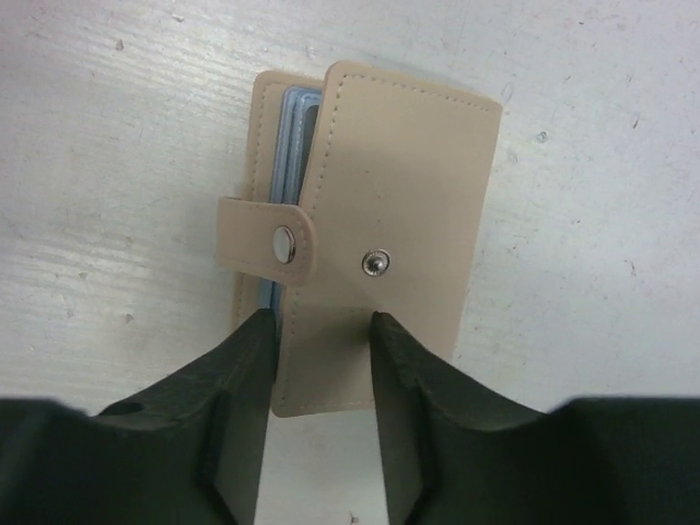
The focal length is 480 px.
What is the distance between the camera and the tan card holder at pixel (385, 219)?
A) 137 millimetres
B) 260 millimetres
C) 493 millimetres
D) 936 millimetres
A
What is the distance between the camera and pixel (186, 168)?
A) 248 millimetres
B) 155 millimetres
B
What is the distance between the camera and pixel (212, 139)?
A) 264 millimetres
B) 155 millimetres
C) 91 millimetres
B
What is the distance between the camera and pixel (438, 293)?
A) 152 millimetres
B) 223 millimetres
A
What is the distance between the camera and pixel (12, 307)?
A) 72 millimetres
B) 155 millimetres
B
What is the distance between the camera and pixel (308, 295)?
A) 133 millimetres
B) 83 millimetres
A
